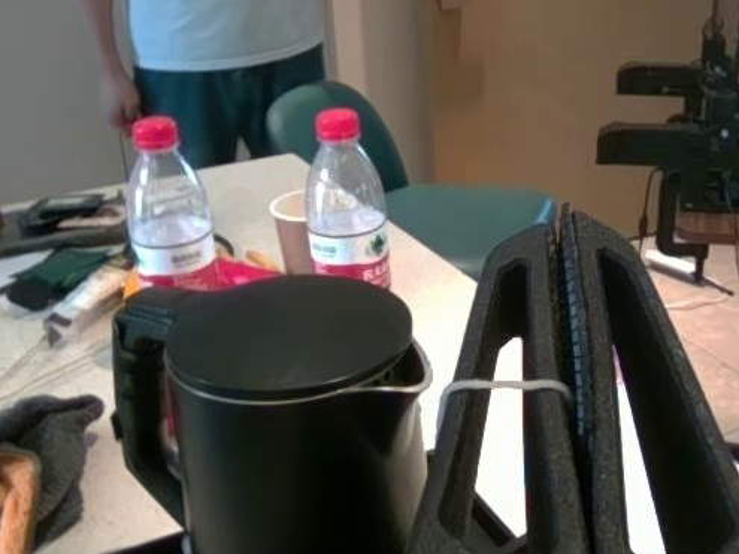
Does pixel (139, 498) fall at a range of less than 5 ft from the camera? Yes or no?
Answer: yes
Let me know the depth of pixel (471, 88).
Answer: 8.4 ft
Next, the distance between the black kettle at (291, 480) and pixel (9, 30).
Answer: 6.0 ft
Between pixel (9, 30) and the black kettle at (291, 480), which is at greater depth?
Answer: pixel (9, 30)
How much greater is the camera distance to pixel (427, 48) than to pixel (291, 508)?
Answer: 6.6 ft
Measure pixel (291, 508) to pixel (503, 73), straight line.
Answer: 7.4 ft
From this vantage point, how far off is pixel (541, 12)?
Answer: 8.3 ft
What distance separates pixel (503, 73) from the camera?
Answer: 8.4 ft
